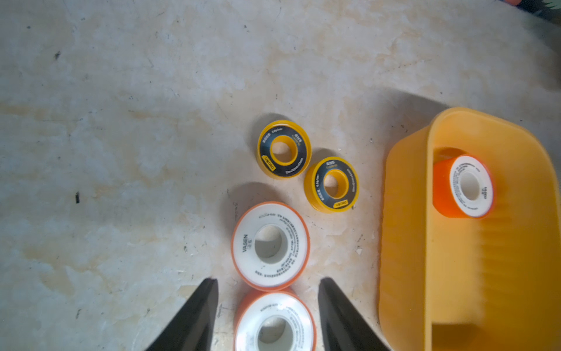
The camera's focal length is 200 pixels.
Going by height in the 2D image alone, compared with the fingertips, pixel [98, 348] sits lower.
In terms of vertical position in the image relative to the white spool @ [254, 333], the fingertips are further up.
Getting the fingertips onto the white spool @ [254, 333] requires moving 1.6 centimetres left, 9.5 centimetres down and 2.8 centimetres forward.
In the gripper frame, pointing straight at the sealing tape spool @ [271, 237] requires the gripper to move down.
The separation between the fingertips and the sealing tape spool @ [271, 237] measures 10.6 centimetres.
